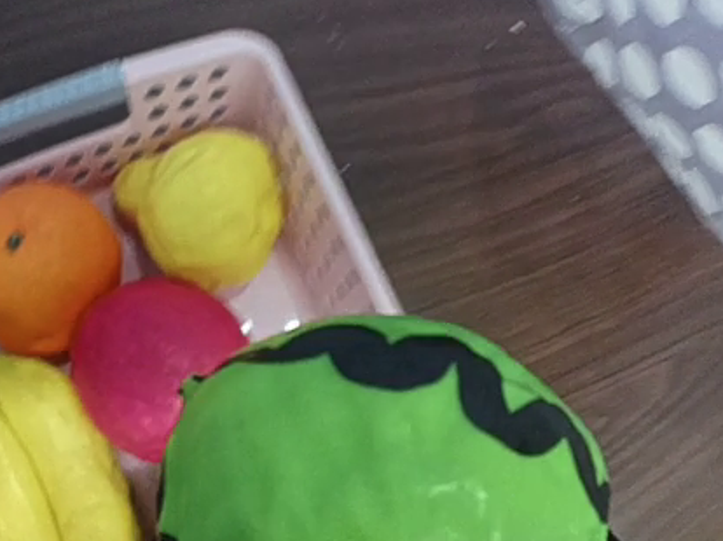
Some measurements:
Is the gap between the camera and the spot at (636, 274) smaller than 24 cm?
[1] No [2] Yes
[1] No
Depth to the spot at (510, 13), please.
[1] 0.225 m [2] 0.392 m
[2] 0.392 m
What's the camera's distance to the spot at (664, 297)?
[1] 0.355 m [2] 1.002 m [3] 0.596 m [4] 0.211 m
[1] 0.355 m
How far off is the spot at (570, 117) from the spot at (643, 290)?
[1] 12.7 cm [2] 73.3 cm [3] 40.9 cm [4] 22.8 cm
[1] 12.7 cm
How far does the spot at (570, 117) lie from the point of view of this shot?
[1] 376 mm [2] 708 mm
[1] 376 mm
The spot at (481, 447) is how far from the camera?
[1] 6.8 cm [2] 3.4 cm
[1] 6.8 cm
